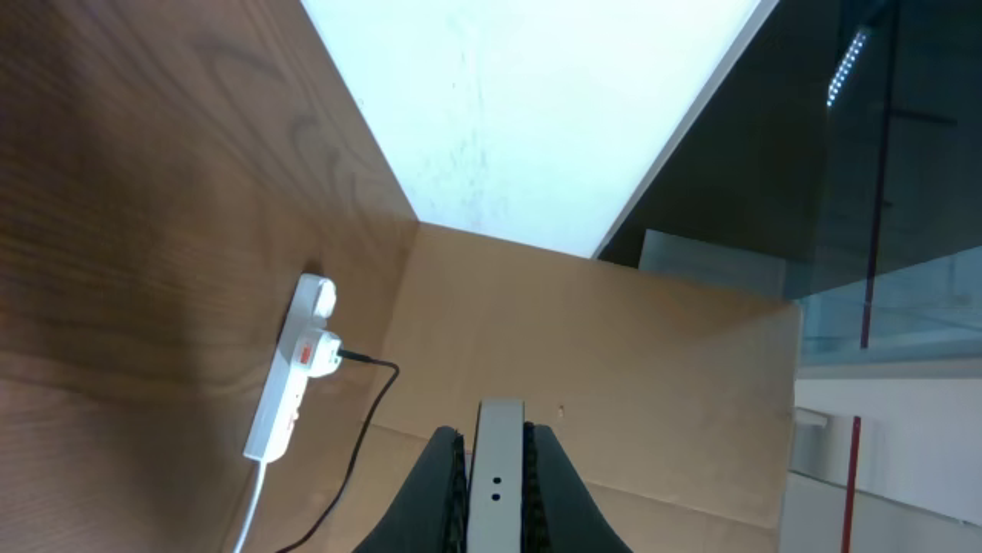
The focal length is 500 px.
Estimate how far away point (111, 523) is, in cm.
35.4
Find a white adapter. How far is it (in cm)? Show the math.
Position in the image: (304, 355)
Opposite edges: (272, 461), (332, 282)
Span in the image = √((332 − 272)² + (461 − 282)²) = 189 px
Real span ≈ 20.4 cm
Depth = focal length × real span ÷ span in the image = 500 × 20.4 ÷ 189 = 54.0 cm
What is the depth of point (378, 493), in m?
0.905
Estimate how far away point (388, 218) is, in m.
0.833
